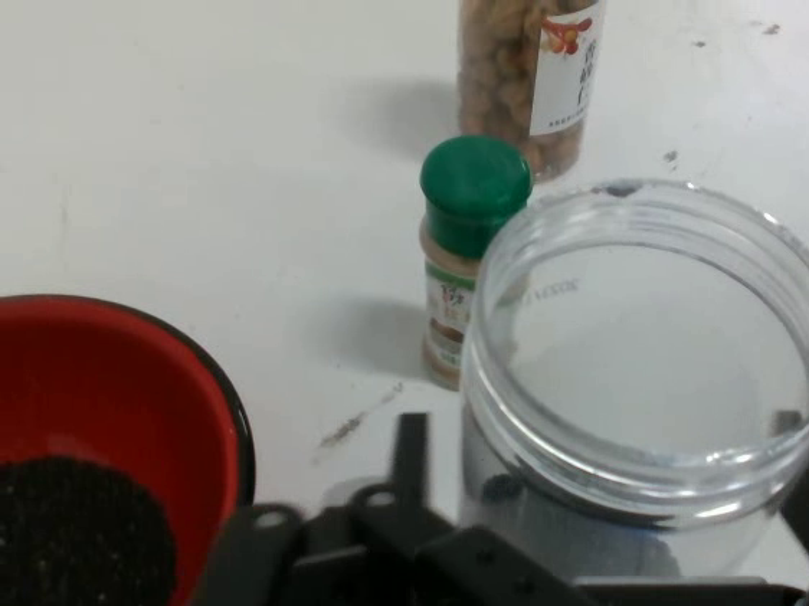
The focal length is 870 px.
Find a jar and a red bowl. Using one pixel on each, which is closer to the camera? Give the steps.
Jar: pixel (529, 51), depth ≈ 36.3 cm
Red bowl: pixel (107, 387), depth ≈ 30.4 cm
Depths: 30.4 < 36.3
Closer: red bowl
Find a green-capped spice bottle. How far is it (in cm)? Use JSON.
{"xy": [475, 179], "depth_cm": 27.4}
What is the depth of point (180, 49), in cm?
47.9
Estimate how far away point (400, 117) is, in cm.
44.9
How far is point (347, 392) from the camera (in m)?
0.347
